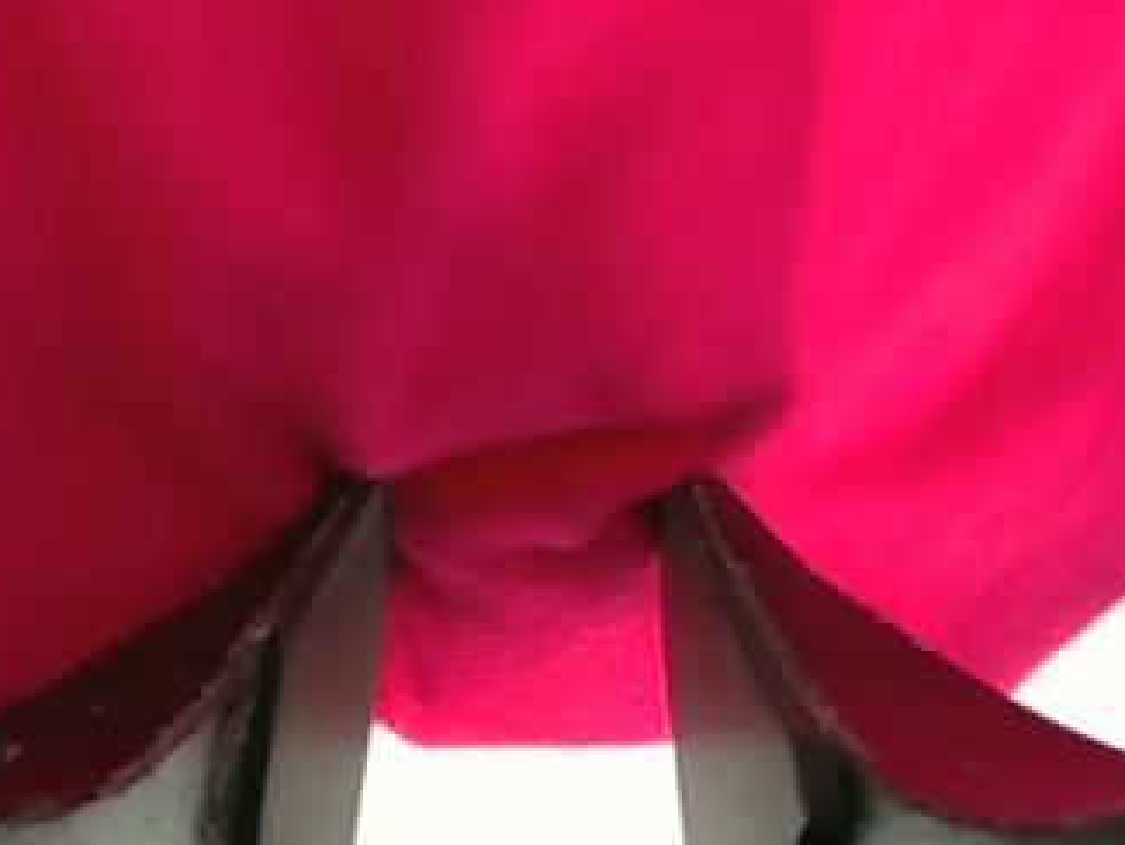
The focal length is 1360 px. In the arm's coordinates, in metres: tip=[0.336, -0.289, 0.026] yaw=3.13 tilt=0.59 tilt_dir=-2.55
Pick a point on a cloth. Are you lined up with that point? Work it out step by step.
Cloth: at (102, 22)
Spot straight below the gripper: (509, 494)
Gap right in the picture ≈ -0.034 m
Gap up in the picture ≈ 0.059 m
Picture right, in the arm's axes = (cos(yaw), sin(yaw)) = (cos(3.13), sin(3.13)) = (-1.000, 0.012)
Picture up, in the arm's axes = (-sin(yaw), cos(yaw)) = (-0.012, -1.000)
Move = gap right · picture right + gap up · picture up = -0.034 · (-1.000, 0.012) + 0.059 · (-0.012, -1.000) = (0.033, -0.059) m
Goal = tip + move = (0.336, -0.289) + (0.033, -0.059) = (0.369, -0.348) m
Length of the move = √(0.033² + (-0.059)²) = 0.068 m
Lined up (within 0.02 m)? 0.068 ≥ 0.02, so no
